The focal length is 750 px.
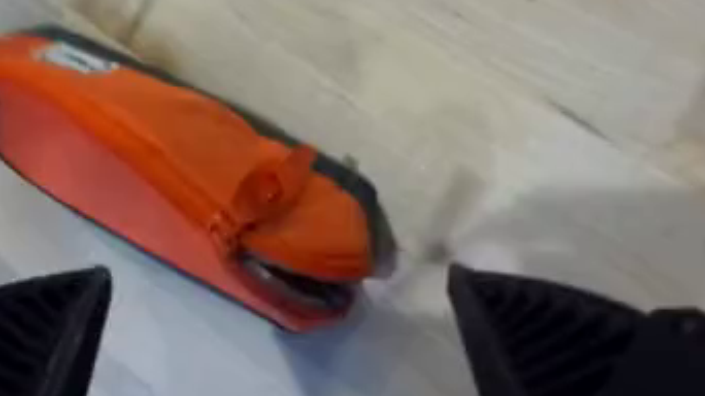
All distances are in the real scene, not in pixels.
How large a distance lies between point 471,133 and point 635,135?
0.069 metres

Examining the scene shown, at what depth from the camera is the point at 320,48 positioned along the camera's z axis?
369 millimetres

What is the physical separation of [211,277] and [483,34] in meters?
0.167

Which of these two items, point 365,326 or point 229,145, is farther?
point 365,326

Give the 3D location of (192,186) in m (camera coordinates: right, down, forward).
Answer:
(-0.059, -0.004, 0.274)

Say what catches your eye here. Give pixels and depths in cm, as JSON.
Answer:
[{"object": "bag", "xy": [157, 145], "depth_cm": 27.9}]

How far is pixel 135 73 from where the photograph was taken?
33.3cm

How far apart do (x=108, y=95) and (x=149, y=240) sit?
6.4 cm

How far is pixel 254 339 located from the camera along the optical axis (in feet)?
1.221

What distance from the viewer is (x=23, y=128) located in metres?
0.331

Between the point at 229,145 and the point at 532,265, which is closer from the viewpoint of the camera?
the point at 229,145

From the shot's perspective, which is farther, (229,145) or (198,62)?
(198,62)

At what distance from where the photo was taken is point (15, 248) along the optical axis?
0.403 m

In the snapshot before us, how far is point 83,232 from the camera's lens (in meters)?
0.393

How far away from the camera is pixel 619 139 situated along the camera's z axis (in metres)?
0.341

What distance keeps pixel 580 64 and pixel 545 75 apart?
1.5 centimetres

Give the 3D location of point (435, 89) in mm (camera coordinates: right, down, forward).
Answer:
(38, -50, 358)

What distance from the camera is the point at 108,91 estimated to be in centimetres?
29.3
